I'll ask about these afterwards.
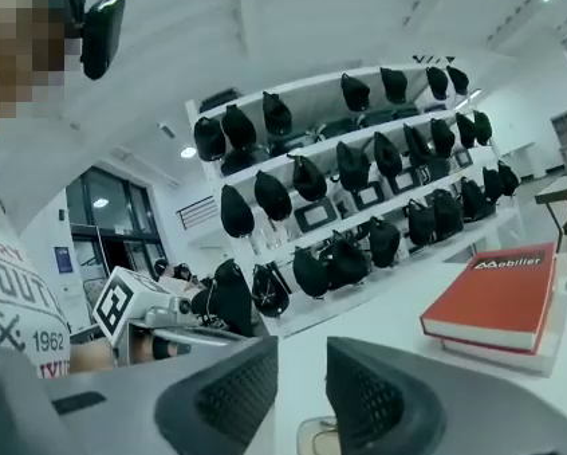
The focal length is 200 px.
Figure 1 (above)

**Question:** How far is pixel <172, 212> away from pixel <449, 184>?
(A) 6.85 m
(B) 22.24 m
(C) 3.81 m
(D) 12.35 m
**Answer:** (A)

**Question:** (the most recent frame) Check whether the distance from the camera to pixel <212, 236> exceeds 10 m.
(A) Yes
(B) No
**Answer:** (B)

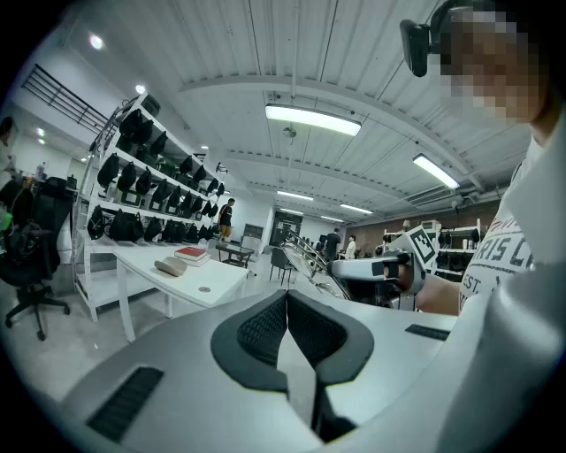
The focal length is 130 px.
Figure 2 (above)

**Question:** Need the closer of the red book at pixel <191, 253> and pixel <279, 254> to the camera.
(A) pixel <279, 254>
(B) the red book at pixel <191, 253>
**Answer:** (B)

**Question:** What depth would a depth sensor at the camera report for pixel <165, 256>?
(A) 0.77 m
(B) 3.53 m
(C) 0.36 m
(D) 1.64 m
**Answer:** (A)

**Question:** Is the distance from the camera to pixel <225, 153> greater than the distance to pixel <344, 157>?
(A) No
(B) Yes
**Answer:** (B)

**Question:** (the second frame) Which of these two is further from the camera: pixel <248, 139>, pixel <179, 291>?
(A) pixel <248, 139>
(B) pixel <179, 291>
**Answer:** (A)

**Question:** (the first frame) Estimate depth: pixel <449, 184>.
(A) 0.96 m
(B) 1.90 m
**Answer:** (A)

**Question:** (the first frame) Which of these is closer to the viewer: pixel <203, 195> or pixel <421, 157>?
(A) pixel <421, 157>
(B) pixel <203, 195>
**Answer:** (A)

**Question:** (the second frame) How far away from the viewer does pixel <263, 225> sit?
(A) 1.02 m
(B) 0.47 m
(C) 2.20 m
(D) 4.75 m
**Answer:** (D)

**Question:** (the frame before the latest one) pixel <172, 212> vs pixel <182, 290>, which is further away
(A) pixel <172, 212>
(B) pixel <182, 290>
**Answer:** (A)

